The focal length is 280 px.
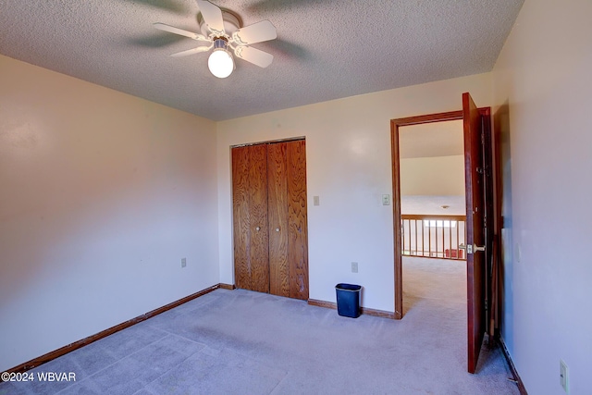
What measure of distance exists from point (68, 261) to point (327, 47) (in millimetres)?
2814

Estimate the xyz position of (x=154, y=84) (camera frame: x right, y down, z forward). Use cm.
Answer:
(-136, -108, 267)

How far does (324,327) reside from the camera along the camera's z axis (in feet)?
9.08

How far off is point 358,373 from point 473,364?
2.65 feet

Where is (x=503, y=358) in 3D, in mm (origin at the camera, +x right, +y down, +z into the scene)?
(1624, 1259, 2176)

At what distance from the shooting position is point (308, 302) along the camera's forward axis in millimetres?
3396

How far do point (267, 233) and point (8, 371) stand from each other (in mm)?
2568

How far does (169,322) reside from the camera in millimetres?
2943

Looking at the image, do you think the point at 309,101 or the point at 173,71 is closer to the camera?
the point at 173,71

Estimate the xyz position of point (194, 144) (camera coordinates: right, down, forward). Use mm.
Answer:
(-1356, -706, 3725)

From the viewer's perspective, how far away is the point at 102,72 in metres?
2.40

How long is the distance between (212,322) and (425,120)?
3.03 metres

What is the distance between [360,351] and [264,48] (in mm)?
2539

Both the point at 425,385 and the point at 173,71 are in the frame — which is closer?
the point at 425,385

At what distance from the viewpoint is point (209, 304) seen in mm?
3410

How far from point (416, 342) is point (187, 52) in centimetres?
292

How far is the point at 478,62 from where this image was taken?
2.36 metres

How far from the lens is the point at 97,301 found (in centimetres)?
263

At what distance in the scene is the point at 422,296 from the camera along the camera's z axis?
3580mm

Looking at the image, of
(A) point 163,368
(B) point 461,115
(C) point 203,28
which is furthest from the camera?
(B) point 461,115

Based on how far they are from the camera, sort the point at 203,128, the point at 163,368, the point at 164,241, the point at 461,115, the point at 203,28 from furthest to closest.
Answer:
the point at 203,128, the point at 164,241, the point at 461,115, the point at 163,368, the point at 203,28

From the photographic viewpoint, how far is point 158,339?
259 cm

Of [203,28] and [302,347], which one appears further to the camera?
[302,347]
